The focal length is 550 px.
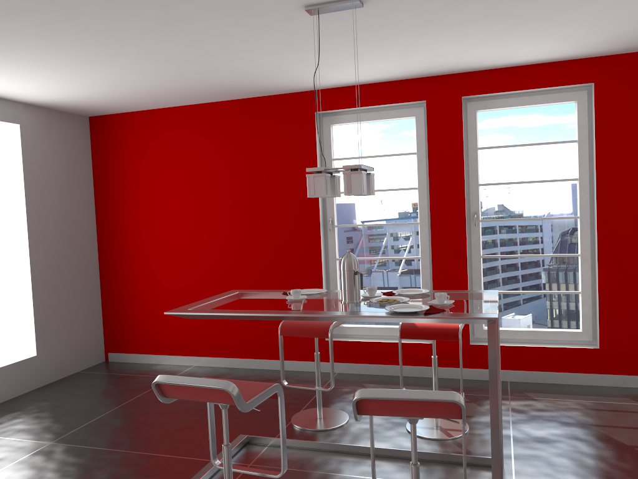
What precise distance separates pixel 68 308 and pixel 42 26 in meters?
3.16

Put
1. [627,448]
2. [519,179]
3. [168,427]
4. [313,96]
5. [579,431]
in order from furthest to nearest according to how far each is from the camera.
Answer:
[313,96], [519,179], [168,427], [579,431], [627,448]

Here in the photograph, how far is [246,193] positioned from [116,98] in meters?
1.44

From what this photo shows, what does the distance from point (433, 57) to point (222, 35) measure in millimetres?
1610

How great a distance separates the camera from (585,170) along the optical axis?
14.7ft

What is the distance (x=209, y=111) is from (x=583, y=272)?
3.67 meters

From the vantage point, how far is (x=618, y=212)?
14.2ft

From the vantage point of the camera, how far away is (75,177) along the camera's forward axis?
560cm

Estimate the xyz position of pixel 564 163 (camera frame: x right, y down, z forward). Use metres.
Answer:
(2.02, -0.63, 4.54)

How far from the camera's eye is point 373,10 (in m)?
3.07

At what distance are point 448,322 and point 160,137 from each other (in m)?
3.97

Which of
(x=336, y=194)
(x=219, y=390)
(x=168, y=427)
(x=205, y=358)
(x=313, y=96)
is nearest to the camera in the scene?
(x=219, y=390)

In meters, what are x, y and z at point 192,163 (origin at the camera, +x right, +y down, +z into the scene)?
(-1.25, -0.75, 5.46)

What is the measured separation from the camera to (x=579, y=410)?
393 cm

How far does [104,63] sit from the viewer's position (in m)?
3.86

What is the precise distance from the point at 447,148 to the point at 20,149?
378cm

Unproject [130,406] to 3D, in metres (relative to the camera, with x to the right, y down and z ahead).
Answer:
(-1.52, 1.35, 4.45)

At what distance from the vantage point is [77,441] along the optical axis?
3.80 m

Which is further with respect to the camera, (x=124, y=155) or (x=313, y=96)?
(x=124, y=155)

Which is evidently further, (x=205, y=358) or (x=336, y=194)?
(x=205, y=358)

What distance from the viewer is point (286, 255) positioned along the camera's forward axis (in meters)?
5.22

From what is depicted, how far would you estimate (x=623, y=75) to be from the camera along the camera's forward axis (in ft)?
14.0
